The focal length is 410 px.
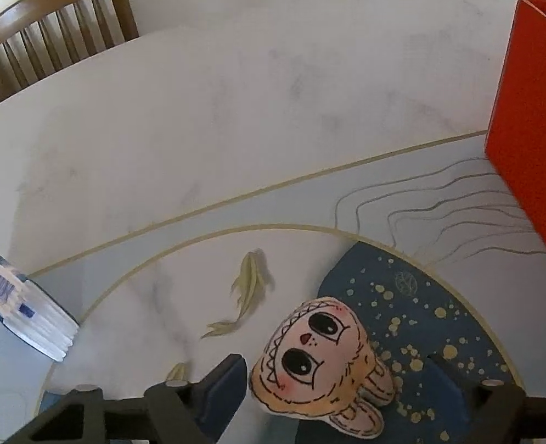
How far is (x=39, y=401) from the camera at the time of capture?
18.4 cm

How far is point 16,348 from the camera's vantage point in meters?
0.21

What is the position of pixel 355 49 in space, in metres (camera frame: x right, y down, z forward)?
(0.067, -0.150, 0.329)

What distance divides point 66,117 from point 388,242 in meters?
0.32

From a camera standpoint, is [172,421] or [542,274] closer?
[172,421]

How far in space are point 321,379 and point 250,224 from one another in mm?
109

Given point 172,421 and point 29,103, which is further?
point 29,103

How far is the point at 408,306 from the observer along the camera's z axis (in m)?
0.18

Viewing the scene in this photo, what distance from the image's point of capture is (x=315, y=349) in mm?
143

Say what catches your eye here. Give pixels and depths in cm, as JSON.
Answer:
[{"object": "blue-and-white tissue pack", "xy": [17, 301], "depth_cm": 16.3}, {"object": "small flat plush doll", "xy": [322, 365], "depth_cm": 14.0}, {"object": "table", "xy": [207, 129], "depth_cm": 28.9}]

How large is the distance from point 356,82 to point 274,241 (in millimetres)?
153

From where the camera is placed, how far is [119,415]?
85 mm

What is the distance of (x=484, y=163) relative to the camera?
8.93 inches

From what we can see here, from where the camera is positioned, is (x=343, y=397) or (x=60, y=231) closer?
(x=343, y=397)

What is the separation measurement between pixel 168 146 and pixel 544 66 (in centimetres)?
23.9

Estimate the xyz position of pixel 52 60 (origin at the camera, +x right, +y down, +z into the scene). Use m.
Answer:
(-0.597, -0.436, 0.921)

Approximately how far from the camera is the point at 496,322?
0.17 metres

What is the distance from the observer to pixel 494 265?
184mm
